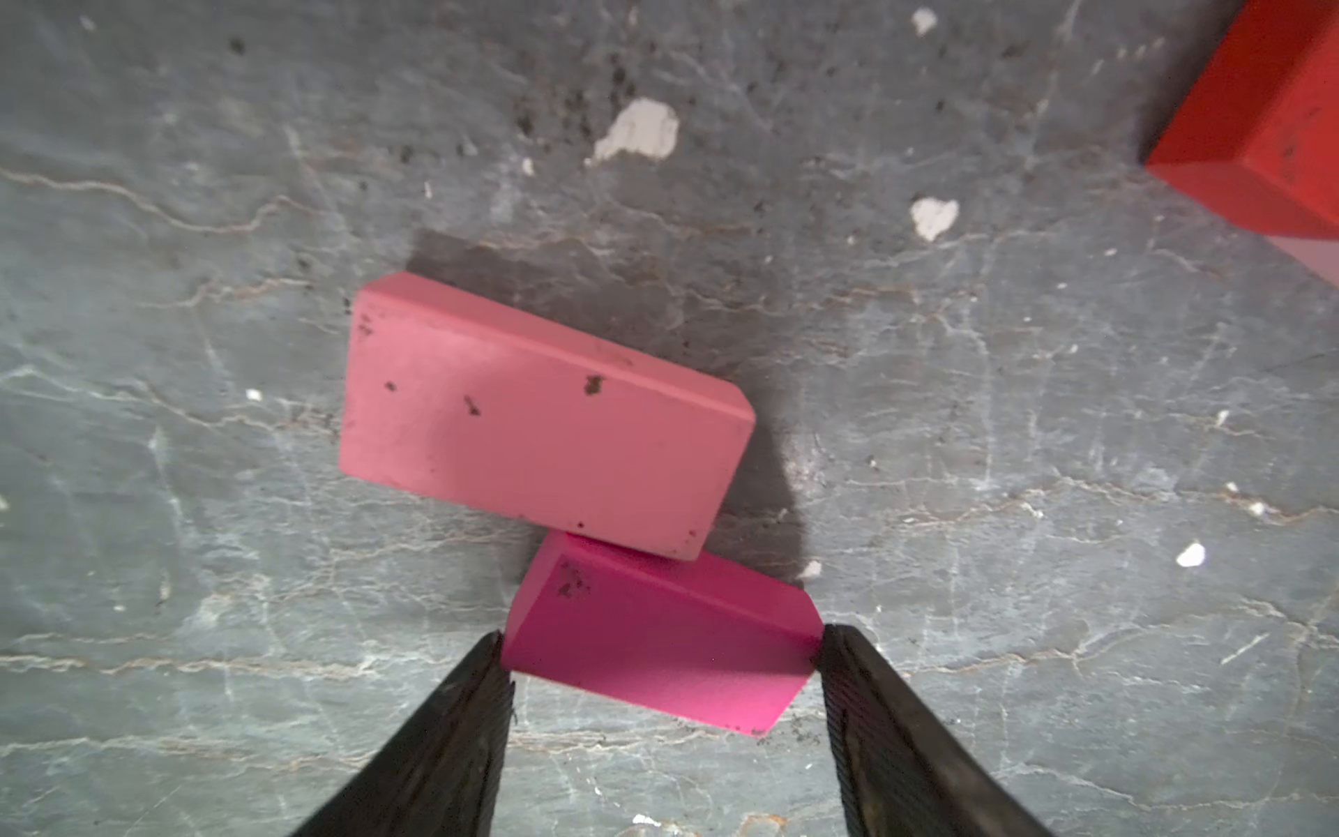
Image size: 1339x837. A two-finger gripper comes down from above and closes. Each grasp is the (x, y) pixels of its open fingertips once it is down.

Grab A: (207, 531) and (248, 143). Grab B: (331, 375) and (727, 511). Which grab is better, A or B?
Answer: B

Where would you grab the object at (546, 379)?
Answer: [[503, 607], [604, 260]]

